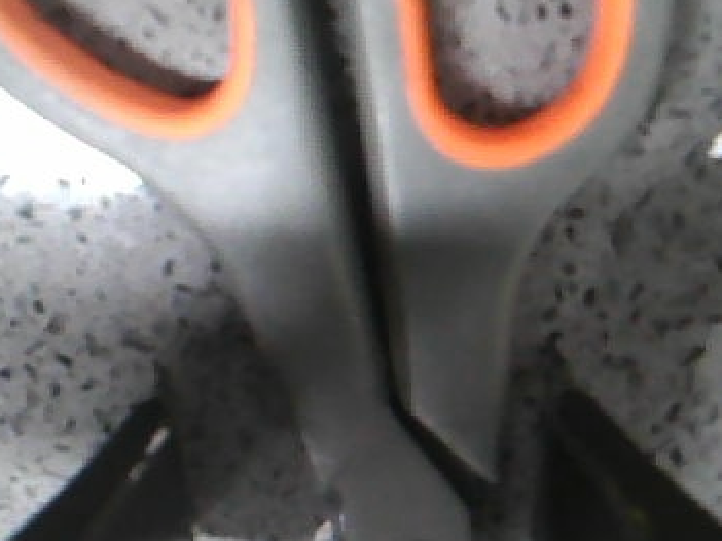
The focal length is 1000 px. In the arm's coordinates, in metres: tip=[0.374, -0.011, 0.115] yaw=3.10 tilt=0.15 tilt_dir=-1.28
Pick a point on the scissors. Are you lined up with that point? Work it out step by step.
Scissors: pixel (385, 332)
Spot straight below the gripper: (369, 465)
Error right in the image: about 0.002 m
Error up in the image: about 0.016 m
Image right, in the arm's axes = (cos(yaw), sin(yaw)) = (cos(3.10), sin(3.10)) = (-0.999, 0.042)
Image up, in the arm's axes = (-sin(yaw), cos(yaw)) = (-0.042, -0.999)
Move = error right * image right + error up * image up = 0.002 * (-0.999, 0.042) + 0.016 * (-0.042, -0.999) = (-0.003, -0.016) m
Target = tip + move = (0.374, -0.011) + (-0.003, -0.016) = (0.371, -0.027) m
Distance to move = sqrt((-0.003)^2 + (-0.016)^2) = 0.016 m
Lined up (within 0.02 m)? 0.016 < 0.02, so yes
